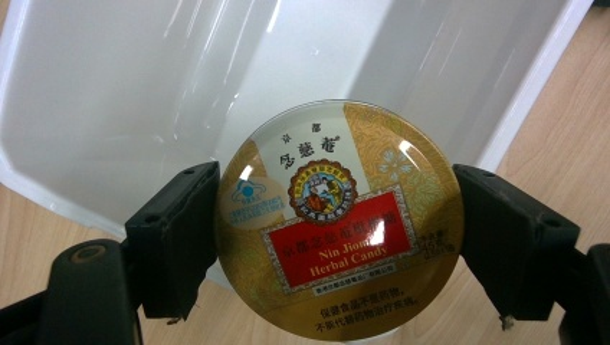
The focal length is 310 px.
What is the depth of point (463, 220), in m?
0.086
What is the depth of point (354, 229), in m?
0.084
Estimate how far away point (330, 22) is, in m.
0.221
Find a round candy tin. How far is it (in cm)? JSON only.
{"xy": [340, 223], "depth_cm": 8.3}
